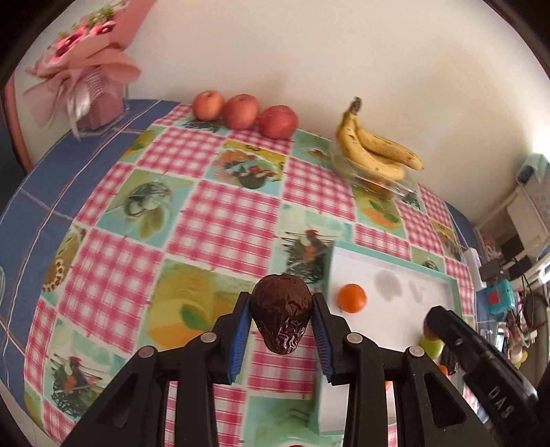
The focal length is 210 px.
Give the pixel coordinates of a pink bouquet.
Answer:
(86,79)

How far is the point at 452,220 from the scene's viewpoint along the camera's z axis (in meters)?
0.468

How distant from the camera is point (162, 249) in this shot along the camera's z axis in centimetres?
22.3

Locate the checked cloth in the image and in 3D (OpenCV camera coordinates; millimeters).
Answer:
(220, 220), at (-75, -28, 264)

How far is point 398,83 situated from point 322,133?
230 mm

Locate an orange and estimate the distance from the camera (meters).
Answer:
(351, 297), 0.225 meters

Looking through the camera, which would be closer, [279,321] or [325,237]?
[279,321]

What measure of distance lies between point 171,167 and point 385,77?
18.23 inches

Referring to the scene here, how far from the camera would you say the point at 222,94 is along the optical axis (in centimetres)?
39.1

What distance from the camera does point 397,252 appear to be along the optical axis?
1.051ft

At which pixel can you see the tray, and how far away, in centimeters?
[385, 318], 25.3 centimeters

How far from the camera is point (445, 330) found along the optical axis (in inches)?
4.08

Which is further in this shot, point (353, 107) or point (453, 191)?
point (453, 191)

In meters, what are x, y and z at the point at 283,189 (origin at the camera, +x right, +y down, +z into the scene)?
(0.007, -0.081, 0.317)

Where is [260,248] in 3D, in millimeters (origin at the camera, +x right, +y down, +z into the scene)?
(-23, 8, 261)

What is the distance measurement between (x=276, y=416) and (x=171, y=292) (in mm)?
174

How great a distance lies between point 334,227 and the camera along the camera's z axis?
308 millimetres

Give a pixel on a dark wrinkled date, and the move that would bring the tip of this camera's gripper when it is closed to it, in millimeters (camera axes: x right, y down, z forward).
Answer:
(281, 318), offset (2, 3, -31)

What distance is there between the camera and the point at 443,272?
0.336 m

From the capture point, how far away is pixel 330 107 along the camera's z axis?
1.296ft

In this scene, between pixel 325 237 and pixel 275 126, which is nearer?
pixel 325 237

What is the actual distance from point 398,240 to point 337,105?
31.8 centimetres
